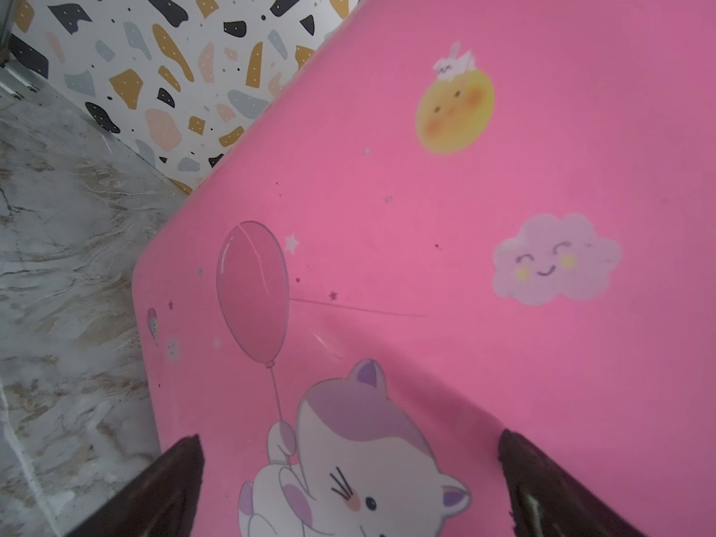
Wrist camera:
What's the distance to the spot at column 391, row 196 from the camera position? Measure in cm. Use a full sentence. The z-distance from the camera to the spot at column 391, row 196 is 12.9 centimeters.
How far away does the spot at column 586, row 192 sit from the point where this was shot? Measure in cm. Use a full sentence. In camera coordinates, the spot at column 586, row 192 has a depth of 9.5 centimeters.
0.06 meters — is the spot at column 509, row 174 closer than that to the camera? No.
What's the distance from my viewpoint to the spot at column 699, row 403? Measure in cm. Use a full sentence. From the viewpoint of this photo, the spot at column 699, row 403 is 8.0 centimeters away.
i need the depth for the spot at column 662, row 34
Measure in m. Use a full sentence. In camera coordinates, the spot at column 662, row 34 has a depth of 0.090 meters.
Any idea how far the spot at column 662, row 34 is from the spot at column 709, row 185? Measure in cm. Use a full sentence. A straight line from the spot at column 662, row 34 to the spot at column 709, row 185 would be 4.3 centimeters long.
